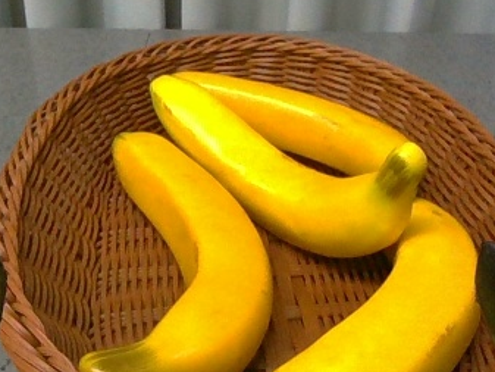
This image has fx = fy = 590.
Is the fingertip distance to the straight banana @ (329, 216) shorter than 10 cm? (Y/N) N
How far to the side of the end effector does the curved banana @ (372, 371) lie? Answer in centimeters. 6.4 cm right
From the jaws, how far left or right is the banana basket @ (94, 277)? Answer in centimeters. 5.1 cm left
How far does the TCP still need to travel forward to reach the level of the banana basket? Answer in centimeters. ~14.9 cm
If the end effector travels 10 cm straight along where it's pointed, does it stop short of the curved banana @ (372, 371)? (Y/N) N
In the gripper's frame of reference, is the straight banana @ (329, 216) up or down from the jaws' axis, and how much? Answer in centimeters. 11.1 cm down
